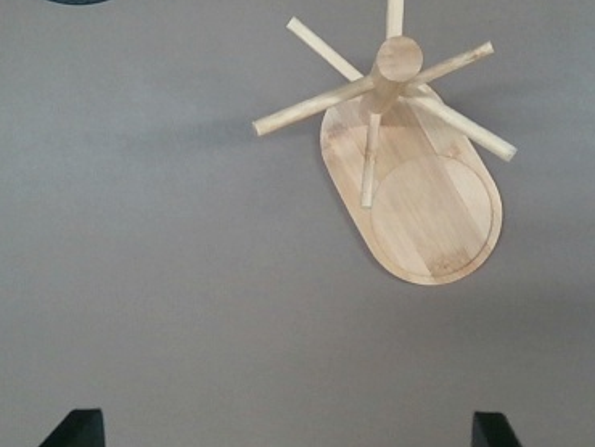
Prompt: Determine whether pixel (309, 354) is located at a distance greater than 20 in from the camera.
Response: Yes.

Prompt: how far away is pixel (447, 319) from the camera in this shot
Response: ~24.5 in.

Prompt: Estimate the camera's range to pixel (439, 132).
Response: ~23.6 in.

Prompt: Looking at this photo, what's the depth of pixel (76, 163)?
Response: ~24.9 in.

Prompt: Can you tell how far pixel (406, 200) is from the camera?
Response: ~23.9 in.

